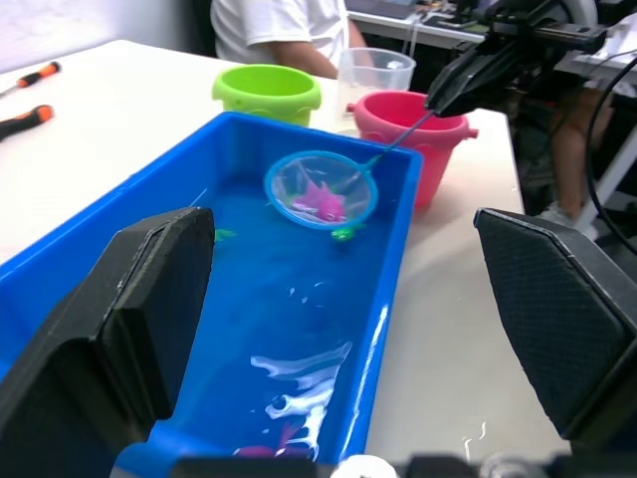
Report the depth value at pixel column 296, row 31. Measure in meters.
0.843

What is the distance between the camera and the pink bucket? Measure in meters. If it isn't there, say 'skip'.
0.303

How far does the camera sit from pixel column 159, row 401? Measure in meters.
0.067

